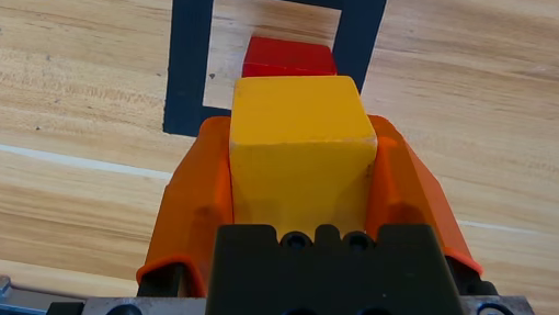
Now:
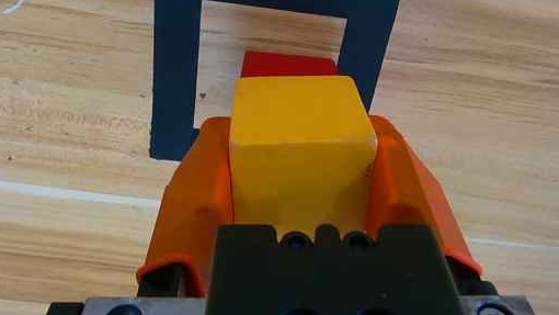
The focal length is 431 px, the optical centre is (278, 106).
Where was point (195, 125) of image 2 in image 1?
[204, 105]
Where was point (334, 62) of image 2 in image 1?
[330, 48]
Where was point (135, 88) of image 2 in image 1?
[152, 67]
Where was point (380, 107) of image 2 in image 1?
[370, 91]
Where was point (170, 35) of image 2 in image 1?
[185, 20]
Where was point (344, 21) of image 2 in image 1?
[339, 12]
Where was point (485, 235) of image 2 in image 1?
[465, 217]
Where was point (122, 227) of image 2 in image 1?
[134, 197]
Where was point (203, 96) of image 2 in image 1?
[212, 76]
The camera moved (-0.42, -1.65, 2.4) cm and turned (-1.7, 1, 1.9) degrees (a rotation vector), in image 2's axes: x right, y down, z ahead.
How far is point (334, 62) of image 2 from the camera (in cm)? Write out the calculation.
In image 1: (330, 48)
Lens distortion: small
Without the rotation = (330, 48) rotated by (1.7, -1, -1.9) degrees = (320, 33)
Disparity in y = 33 − 62 = -29 px
Pixels from centre = 33 − 106 = -73 px
Depth = (focal length × move down − pixels from centre × move ahead) / disparity = (431 × (-1.65) − (-73) × 2.4) / (-29) = (-711.15 − (-175.2)) / (-29) = -535.95 / (-29) = 18.5 cm
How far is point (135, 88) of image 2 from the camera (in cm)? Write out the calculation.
In image 1: (152, 67)
Lens distortion: small
Without the rotation = (152, 67) rotated by (1.7, -1, -1.9) degrees = (142, 58)
Disparity in y = 58 − 88 = -30 px
Pixels from centre = 58 − 106 = -48 px
Depth = (focal length × move down − pixels from centre × move ahead) / disparity = (431 × (-1.65) − (-48) × 2.4) / (-30) = (-711.15 − (-115.2)) / (-30) = -595.95 / (-30) = 19.9 cm
